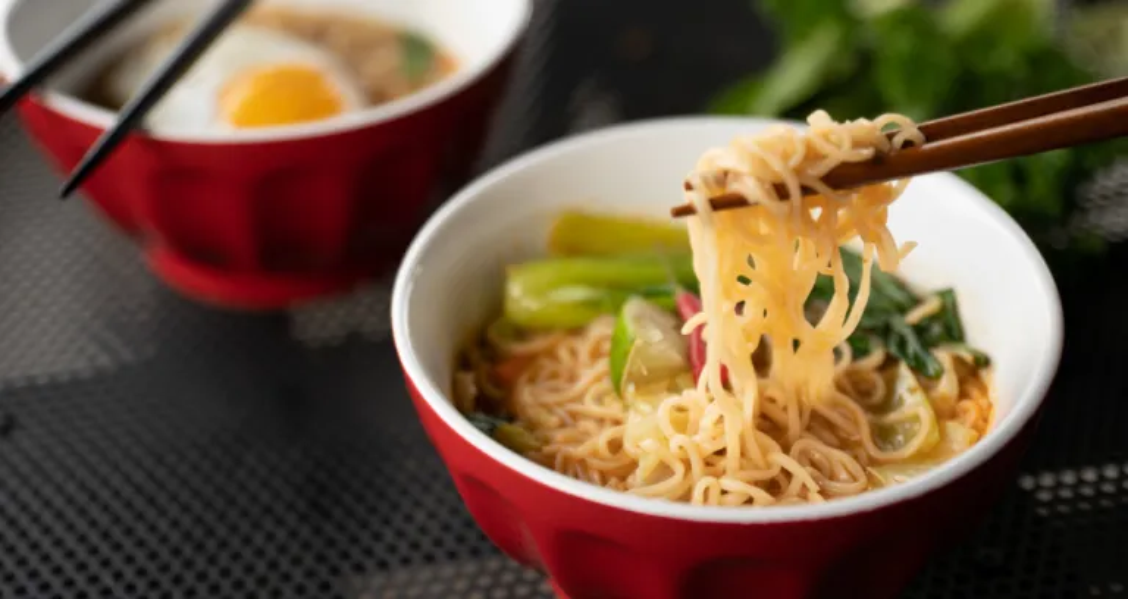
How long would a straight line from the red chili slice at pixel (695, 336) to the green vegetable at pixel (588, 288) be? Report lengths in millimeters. 38 millimeters
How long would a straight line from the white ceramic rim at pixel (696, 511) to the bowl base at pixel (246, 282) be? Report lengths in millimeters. 212 millimeters
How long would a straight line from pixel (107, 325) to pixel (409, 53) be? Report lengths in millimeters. 132 millimeters
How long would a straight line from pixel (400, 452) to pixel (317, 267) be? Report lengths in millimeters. 72 millimeters
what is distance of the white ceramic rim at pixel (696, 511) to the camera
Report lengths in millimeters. 368 millimeters
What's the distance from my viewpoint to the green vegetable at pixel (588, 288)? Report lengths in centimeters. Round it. 46 centimeters
